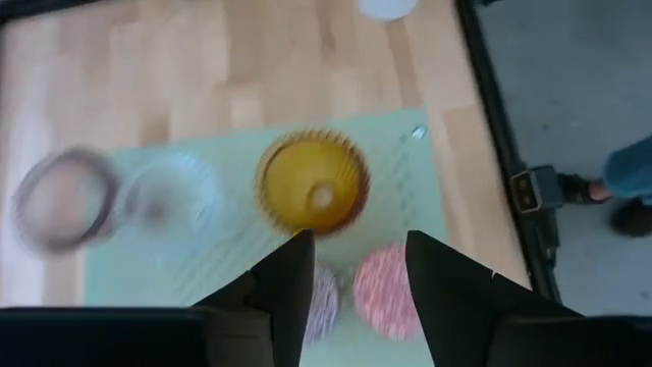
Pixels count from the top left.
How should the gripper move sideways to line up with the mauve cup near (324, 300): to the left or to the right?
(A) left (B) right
A
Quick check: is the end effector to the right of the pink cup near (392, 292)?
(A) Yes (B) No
B
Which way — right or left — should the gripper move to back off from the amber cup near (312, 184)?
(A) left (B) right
B
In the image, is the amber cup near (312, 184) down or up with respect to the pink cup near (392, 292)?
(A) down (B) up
B
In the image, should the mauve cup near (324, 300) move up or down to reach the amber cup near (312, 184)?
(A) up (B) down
A
